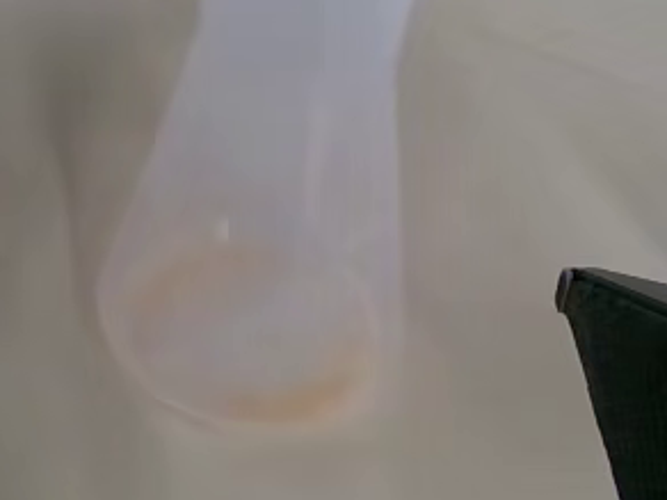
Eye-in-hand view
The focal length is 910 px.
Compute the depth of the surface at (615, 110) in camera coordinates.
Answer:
16 in
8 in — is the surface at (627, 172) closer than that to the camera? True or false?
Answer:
False
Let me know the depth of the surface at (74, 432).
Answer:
9 in
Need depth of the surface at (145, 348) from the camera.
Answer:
10 in
